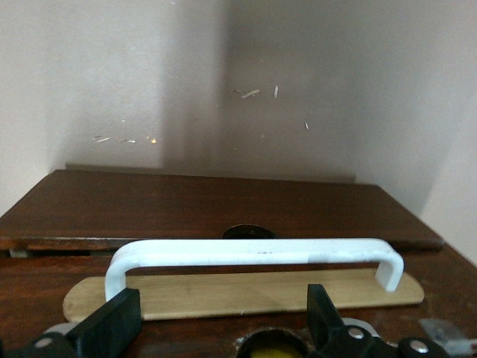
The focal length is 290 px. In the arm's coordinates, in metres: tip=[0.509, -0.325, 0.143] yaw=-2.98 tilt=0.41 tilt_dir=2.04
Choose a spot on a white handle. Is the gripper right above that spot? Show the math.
White handle: pixel (253, 252)
Where the gripper would land: (222, 291)
Gap right in the picture ≈ 0.016 m
Gap up in the picture ≈ 0.033 m
Picture right, in the arm's axes = (cos(yaw), sin(yaw)) = (cos(-2.98), sin(-2.98)) = (-0.987, -0.161)
Picture up, in the arm's axes = (-sin(yaw), cos(yaw)) = (0.161, -0.987)
Move = gap right × picture right + gap up × picture up = 0.016 × (-0.987, -0.161) + 0.033 × (0.161, -0.987) = (-0.010, -0.035) m
New position = tip + move = (0.509, -0.325) + (-0.010, -0.035) = (0.499, -0.360) m
Length of the move = √((-0.010)² + (-0.035)²) = 0.036 m
Lined up (within 0.02 m)? 0.036 ≥ 0.02, so no
